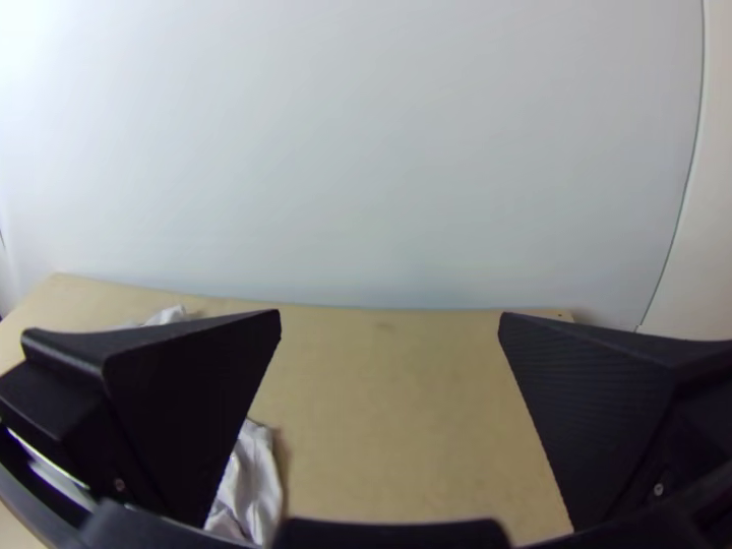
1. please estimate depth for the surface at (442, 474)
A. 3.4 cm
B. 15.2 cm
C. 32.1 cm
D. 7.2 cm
C
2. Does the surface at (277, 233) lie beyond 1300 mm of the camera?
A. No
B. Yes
A
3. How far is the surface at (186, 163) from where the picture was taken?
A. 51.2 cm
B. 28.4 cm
A
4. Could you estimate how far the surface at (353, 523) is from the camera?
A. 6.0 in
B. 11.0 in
B
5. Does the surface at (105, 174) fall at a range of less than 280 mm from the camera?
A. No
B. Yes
A
